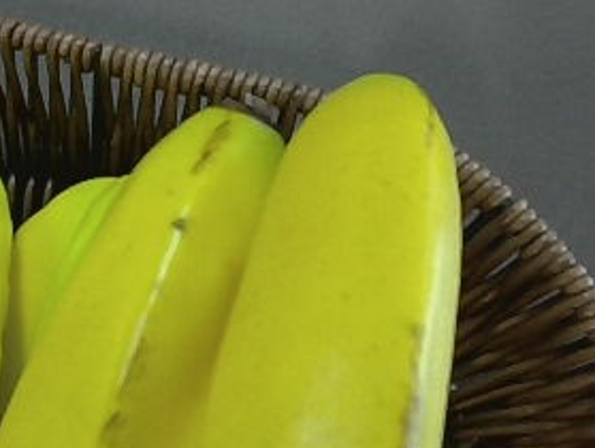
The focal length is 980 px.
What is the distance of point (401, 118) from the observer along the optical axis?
0.550ft

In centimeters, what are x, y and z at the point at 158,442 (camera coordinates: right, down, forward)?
(-2.4, 3.8, 17.0)

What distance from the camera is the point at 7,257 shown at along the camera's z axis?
0.712ft

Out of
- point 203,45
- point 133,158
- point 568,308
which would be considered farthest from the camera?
point 203,45

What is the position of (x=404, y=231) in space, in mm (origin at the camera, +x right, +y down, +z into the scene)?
(16, 1, 151)

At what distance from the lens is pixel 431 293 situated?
0.147 meters

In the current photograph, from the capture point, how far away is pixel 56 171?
0.275 m

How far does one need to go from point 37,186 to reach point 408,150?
147mm

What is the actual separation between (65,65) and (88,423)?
0.383 ft

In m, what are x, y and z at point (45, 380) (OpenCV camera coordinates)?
(-0.047, 0.029, 0.178)

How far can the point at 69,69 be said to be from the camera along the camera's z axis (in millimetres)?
250

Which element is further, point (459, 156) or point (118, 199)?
point (459, 156)

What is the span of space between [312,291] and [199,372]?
0.131 ft

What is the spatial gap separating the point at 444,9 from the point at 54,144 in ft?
0.385

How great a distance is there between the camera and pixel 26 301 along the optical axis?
0.214m

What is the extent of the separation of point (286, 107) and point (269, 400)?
11.8cm

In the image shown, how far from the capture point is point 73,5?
0.294 metres

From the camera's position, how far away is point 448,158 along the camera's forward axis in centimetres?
16.9

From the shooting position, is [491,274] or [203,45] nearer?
[491,274]

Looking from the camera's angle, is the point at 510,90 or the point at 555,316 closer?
the point at 555,316

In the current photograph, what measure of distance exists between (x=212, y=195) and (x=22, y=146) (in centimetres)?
10.8

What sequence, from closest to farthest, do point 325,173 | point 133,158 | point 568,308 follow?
1. point 325,173
2. point 568,308
3. point 133,158

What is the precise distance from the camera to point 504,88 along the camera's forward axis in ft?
0.941
